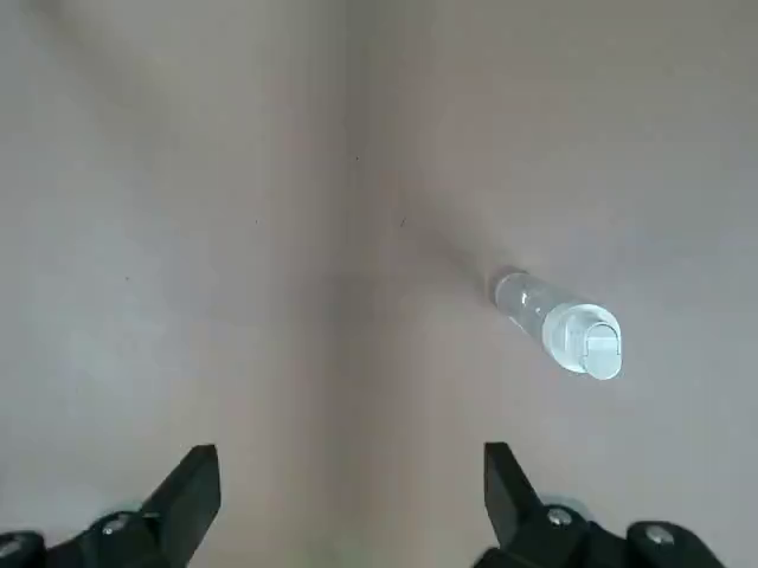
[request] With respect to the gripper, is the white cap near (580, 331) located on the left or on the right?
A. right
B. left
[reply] A
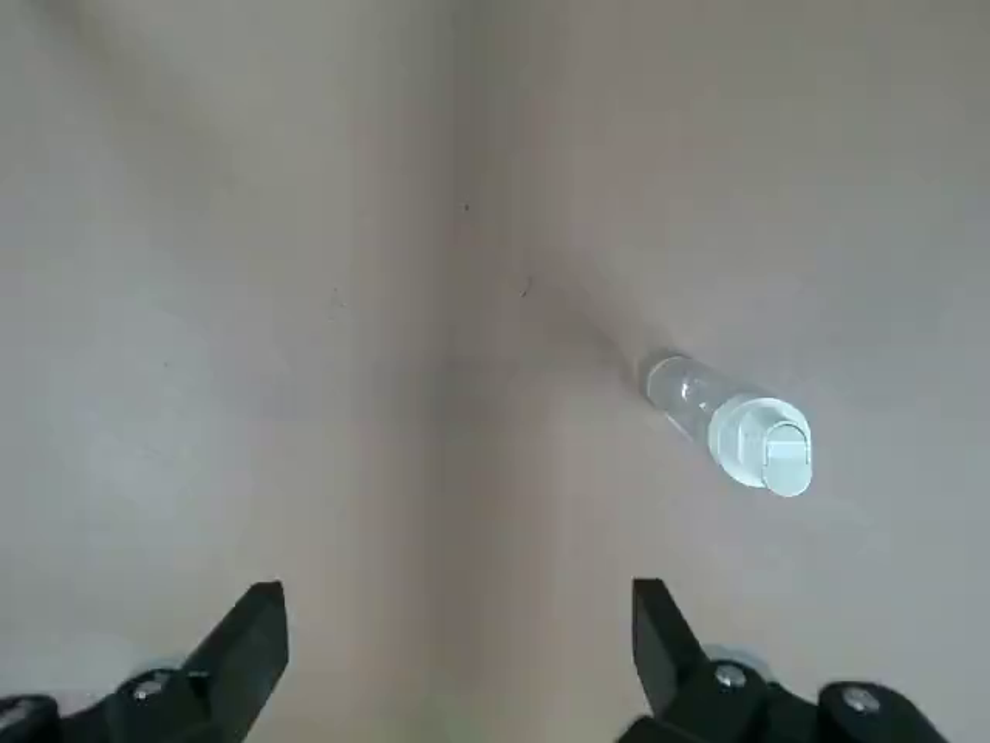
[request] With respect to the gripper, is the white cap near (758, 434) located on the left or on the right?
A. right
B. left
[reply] A
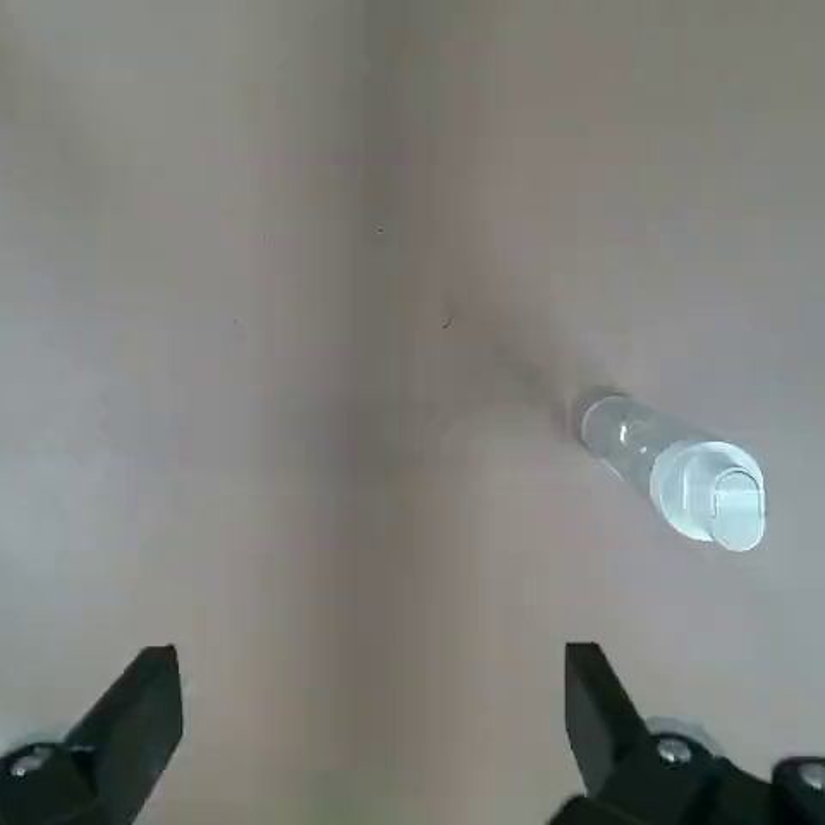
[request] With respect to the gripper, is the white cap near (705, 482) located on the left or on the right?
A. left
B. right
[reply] B
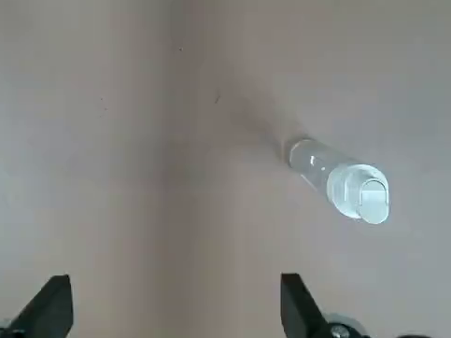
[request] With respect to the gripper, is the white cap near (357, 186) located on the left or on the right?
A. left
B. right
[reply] B
